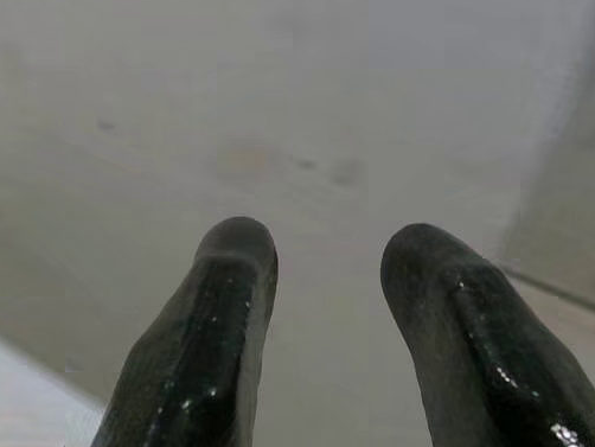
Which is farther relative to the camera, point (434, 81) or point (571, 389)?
point (434, 81)

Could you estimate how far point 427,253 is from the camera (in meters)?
0.086

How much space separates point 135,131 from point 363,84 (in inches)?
9.94

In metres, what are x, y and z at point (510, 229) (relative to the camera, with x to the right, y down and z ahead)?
(0.163, 0.005, 0.368)

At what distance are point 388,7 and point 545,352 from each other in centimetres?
36.7

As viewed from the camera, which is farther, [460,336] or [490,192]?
[490,192]

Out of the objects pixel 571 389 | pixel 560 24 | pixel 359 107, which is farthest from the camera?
pixel 359 107

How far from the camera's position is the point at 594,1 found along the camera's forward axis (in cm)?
31.7

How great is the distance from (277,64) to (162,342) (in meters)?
0.394

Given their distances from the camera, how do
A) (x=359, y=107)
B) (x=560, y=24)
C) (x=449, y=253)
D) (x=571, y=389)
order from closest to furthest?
(x=571, y=389), (x=449, y=253), (x=560, y=24), (x=359, y=107)

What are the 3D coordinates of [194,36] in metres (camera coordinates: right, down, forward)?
(-0.098, -0.179, 0.453)

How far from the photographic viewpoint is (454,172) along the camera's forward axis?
0.379 m

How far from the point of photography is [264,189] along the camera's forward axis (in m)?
0.456

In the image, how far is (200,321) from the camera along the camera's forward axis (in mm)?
64

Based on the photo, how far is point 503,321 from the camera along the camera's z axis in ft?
0.216

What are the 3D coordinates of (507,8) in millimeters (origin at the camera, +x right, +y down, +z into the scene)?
(153, -155, 341)

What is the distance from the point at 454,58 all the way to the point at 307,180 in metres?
0.159

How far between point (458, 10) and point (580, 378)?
354 mm

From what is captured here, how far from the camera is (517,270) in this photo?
370mm

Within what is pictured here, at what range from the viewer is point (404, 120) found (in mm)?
388

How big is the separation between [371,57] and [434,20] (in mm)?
55

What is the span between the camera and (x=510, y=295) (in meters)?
0.071
